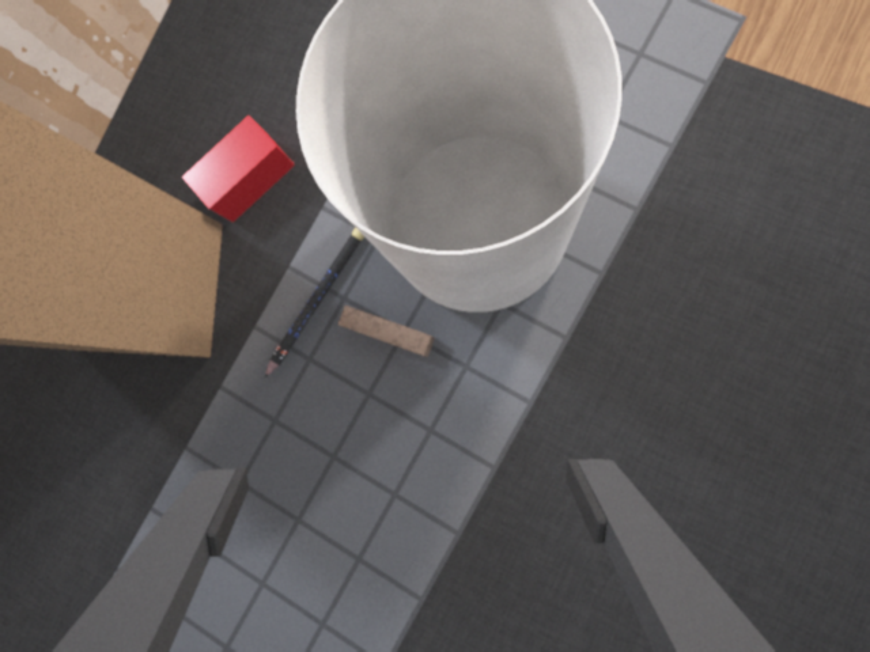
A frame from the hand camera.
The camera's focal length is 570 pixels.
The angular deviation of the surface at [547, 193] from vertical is 90 deg.
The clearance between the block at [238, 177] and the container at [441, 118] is 8.2 centimetres.
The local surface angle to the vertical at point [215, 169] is 90 deg.
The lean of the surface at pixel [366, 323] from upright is 90 deg.
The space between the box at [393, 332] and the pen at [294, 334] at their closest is 2.0 centimetres.
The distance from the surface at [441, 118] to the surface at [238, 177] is 14.7 centimetres.
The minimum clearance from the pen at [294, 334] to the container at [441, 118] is 1.3 centimetres.
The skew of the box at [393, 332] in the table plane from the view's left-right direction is 20 deg.
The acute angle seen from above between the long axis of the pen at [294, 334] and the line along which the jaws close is 56 deg.
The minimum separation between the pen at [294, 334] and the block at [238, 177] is 7.0 centimetres.
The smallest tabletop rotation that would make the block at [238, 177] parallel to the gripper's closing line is 40 deg.
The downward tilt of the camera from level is 81 deg.
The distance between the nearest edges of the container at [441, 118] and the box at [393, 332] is 2.3 centimetres.
